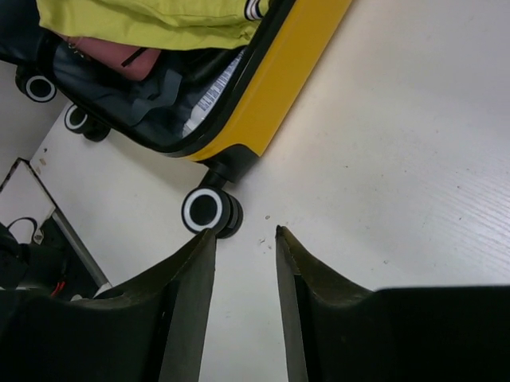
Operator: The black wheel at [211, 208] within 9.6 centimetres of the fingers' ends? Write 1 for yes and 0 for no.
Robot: 0
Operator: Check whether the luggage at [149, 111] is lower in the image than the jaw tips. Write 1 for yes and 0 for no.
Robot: 0
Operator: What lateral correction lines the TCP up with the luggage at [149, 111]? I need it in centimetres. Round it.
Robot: left 12 centimetres
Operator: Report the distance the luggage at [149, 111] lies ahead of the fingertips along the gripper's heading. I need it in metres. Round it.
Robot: 0.22 metres
